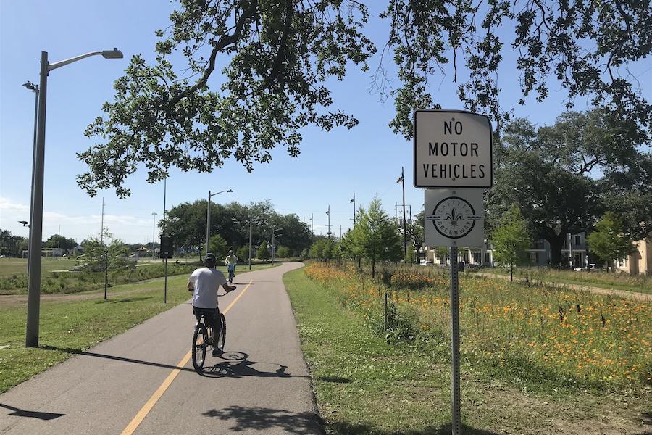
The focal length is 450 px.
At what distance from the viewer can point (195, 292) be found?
768 cm

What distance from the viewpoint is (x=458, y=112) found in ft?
11.9

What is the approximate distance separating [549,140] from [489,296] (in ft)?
133

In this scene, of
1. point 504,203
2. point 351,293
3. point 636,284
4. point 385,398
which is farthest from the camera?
point 504,203

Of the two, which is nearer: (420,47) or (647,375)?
(647,375)

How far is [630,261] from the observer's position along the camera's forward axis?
56906 millimetres

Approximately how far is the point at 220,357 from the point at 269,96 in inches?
193

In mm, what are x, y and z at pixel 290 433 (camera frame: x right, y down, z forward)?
(-356, 2186, 4566)

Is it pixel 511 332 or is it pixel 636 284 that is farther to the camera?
pixel 636 284

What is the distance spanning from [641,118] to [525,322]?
211 inches

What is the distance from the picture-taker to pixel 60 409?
209 inches

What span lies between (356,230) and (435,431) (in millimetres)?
26614

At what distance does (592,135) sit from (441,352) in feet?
124

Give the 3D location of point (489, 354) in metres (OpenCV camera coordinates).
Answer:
(2.58, 2.16, 7.11)

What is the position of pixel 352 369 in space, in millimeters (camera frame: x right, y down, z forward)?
(414, 2377, 7051)

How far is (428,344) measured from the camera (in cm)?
844

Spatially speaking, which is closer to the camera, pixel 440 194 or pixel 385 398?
pixel 440 194

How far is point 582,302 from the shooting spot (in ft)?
46.7

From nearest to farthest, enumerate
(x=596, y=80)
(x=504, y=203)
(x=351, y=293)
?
(x=596, y=80) < (x=351, y=293) < (x=504, y=203)

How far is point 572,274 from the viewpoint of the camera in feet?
108

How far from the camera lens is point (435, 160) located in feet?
11.8

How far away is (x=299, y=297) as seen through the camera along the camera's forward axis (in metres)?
18.5

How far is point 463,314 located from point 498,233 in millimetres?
23585
